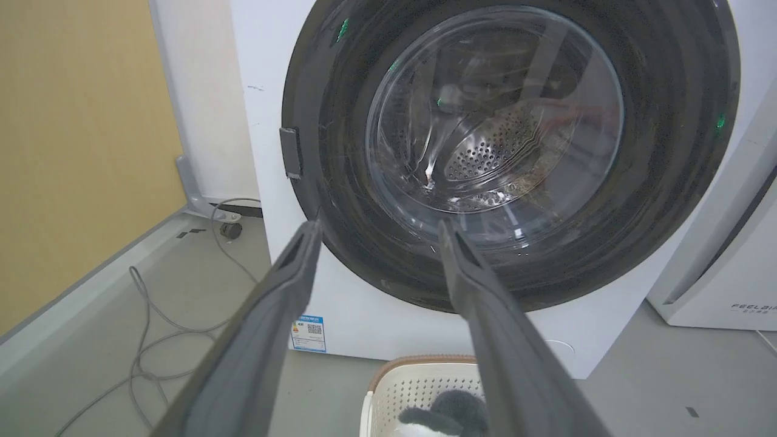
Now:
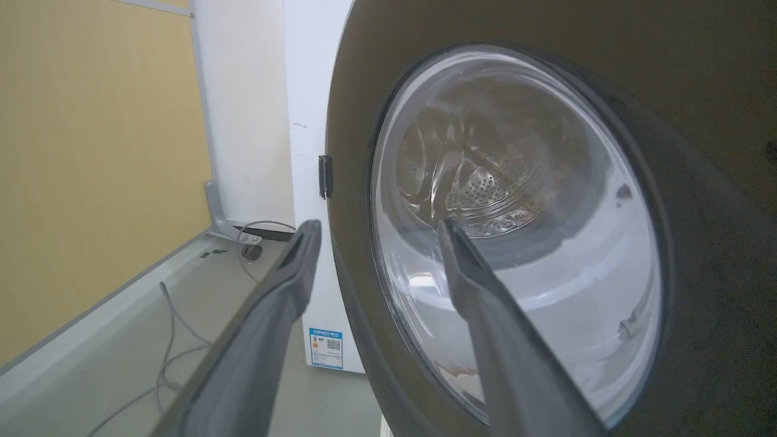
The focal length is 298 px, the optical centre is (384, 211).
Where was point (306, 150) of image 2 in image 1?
[266, 119]
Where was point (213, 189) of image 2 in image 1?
[185, 164]
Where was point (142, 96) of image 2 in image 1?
[91, 62]
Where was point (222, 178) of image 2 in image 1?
[193, 152]
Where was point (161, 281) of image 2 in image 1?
[133, 266]
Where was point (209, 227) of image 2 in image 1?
[184, 205]
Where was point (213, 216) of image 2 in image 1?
[188, 193]
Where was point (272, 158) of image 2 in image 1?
[245, 129]
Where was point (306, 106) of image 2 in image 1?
[260, 64]
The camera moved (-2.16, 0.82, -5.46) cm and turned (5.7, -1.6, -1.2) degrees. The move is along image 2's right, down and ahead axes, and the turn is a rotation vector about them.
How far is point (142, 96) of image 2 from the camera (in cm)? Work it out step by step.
In image 1: (91, 62)
Lens distortion: too large to triangulate
Estimated depth ≈ 75.7 cm
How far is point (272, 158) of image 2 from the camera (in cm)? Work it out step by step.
In image 1: (245, 129)
Lens distortion: small
With the camera's turn undone = (245, 129) rotated by (-5.7, 1.6, 1.2) degrees = (259, 158)
Parallax in x = 259 - 272 = -13 px
Pixels from centre = 259 - 384 = -125 px
Depth = (focal length · move right - pixels from centre · move ahead) / parallax = (298 · (-2.16) - (-125) · (-5.46)) / (-13) = (-643.68 - 682.5) / (-13) = -1326.18 / (-13) = 102.0 cm
